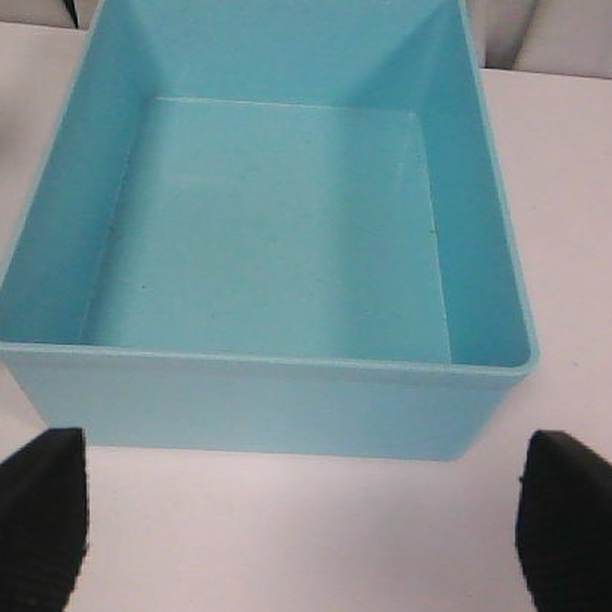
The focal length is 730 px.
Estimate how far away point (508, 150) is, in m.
0.555
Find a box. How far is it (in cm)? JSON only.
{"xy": [264, 261], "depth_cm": 47.4}
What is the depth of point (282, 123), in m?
0.557
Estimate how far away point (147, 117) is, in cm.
54.7
